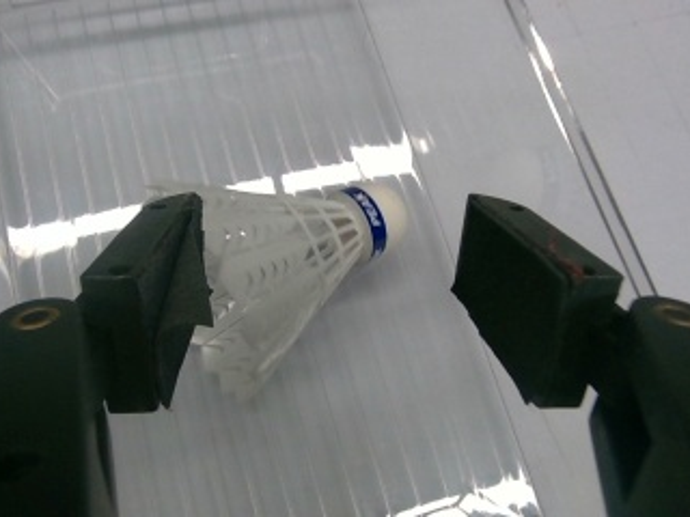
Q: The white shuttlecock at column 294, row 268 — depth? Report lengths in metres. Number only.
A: 0.141
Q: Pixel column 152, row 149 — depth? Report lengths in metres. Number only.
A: 0.172
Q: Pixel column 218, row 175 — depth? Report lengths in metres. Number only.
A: 0.174
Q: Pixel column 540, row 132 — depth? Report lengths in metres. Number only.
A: 0.204
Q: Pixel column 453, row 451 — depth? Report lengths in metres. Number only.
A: 0.165
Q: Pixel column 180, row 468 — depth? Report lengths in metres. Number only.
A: 0.147
